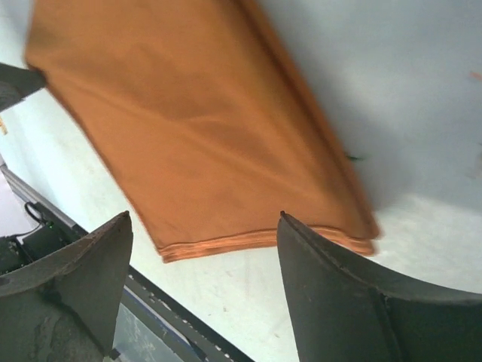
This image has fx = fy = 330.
end effector tip to the cloth @ (177, 83) distance: 9.0 cm
